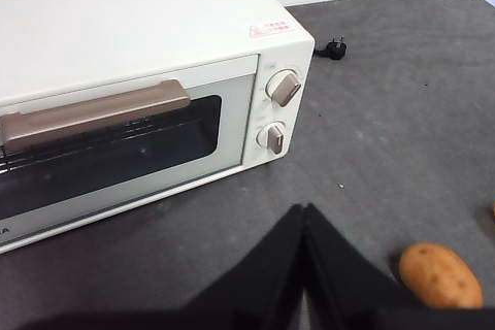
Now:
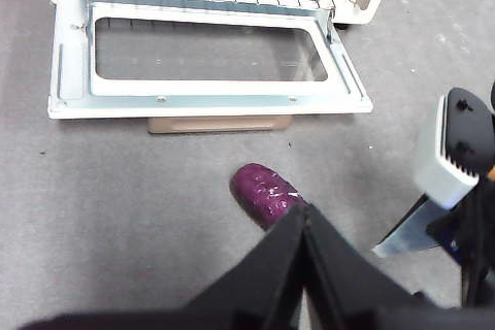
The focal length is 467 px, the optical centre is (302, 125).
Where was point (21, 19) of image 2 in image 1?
out of view
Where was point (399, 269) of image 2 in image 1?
out of view
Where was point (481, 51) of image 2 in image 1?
[398, 135]
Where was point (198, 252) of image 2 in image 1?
out of view
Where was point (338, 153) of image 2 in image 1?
hidden
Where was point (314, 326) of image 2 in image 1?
on the gripper
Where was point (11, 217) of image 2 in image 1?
out of view
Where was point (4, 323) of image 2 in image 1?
out of view
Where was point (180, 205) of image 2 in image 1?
out of view
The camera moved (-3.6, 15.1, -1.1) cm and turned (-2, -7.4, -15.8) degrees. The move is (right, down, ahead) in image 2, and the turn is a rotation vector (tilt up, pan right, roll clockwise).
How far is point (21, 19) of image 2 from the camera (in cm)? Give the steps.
Match in image 1: out of view, so can't triangulate
Estimated depth: about 48.1 cm
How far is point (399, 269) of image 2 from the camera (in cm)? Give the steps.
Match in image 1: out of view, so can't triangulate
Estimated depth: about 41.7 cm
